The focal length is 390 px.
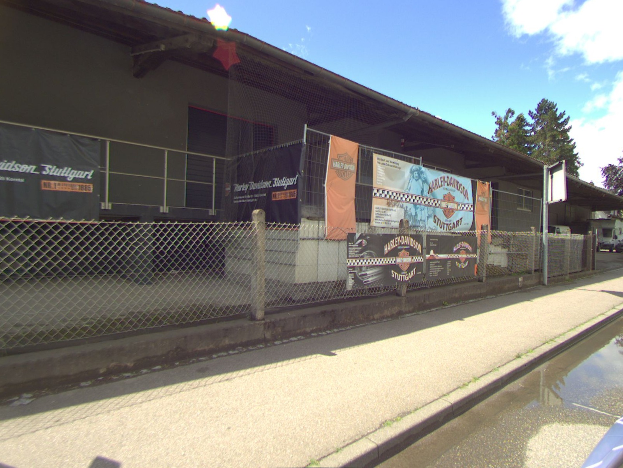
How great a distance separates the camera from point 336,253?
6901mm

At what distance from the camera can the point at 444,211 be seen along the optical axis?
30.3 ft

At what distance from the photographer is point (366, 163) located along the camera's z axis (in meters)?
7.73

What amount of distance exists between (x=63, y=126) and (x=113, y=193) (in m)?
1.51

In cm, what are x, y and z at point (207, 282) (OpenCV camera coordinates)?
(-209, 93, 782)

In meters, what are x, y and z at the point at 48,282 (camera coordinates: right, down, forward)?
(-4.77, 0.85, 7.12)

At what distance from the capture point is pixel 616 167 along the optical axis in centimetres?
6289

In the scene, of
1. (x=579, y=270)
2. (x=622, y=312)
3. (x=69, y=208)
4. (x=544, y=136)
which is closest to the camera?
(x=69, y=208)

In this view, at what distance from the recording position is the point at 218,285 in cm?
740

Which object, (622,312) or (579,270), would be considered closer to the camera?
(622,312)

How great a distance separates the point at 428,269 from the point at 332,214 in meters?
1.97

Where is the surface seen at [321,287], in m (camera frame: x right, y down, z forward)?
(0.18, 0.90, 6.78)

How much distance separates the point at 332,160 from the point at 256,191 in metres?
1.60

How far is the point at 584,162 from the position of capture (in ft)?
186

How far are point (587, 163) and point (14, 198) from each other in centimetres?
6905

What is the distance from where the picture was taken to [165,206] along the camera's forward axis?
7.37m

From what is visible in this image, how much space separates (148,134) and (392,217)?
5.72m

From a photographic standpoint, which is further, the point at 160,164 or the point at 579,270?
the point at 579,270

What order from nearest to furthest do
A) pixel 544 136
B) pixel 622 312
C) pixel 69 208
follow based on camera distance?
pixel 69 208 < pixel 622 312 < pixel 544 136

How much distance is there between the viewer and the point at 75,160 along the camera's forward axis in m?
6.43

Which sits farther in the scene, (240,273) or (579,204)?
(579,204)

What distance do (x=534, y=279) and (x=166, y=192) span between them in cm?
971

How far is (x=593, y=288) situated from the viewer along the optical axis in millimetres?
10407
